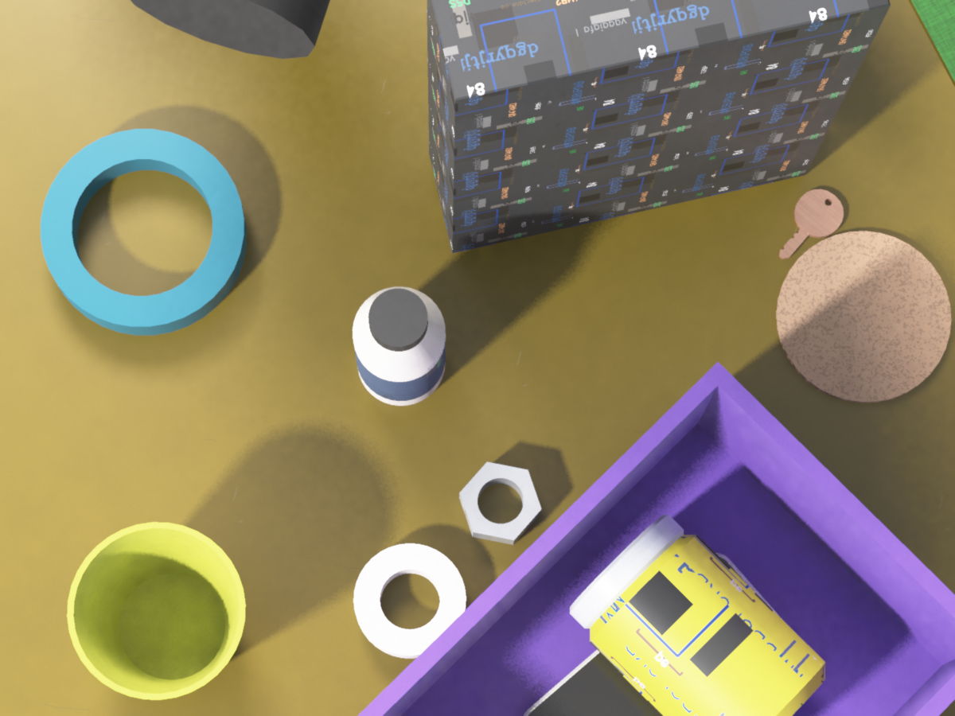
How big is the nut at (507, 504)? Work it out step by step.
Actual size ≈ 4.4 cm
Endpoints: (459, 495), (541, 511)
Size in pixels = √((541 - 459)² + (511 - 495)²) = 84 px
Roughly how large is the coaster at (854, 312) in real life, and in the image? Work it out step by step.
Actual size ≈ 9.4 cm
Endpoints: (785, 278), (941, 356)
Size in pixels = √((941 - 785)² + (356 - 278)²) = 174 px
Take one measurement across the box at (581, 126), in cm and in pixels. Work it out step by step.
Actual size ≈ 20.6 cm
Endpoints: (429, 126), (829, 126)
Size in pixels = 829 - 429 = 400 px
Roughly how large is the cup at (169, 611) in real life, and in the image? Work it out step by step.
Actual size ≈ 8.9 cm
Endpoints: (68, 611), (244, 611)
Size in pixels = 244 - 68 = 176 px
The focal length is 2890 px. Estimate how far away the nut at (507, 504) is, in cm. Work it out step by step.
Distance from the camera = focal length · actual size / size in pixels = 2890 · 4.4 / 84 = 151.4 cm
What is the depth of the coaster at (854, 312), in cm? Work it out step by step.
Distance from the camera = focal length · actual size / size in pixels = 2890 · 9.4 / 174 = 156.1 cm
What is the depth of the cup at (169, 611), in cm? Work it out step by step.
Distance from the camera = focal length · actual size / size in pixels = 2890 · 8.9 / 176 = 146.1 cm
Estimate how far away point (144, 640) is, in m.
1.53
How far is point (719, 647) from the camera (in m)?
1.46
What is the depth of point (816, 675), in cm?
147.1
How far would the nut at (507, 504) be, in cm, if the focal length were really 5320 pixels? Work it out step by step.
Distance from the camera = focal length · actual size / size in pixels = 5320 · 4.4 / 84 = 278.7 cm
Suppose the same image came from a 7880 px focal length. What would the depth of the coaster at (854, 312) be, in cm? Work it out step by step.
Distance from the camera = focal length · actual size / size in pixels = 7880 · 9.4 / 174 = 425.7 cm
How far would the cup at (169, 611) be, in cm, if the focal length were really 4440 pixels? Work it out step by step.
Distance from the camera = focal length · actual size / size in pixels = 4440 · 8.9 / 176 = 224.5 cm
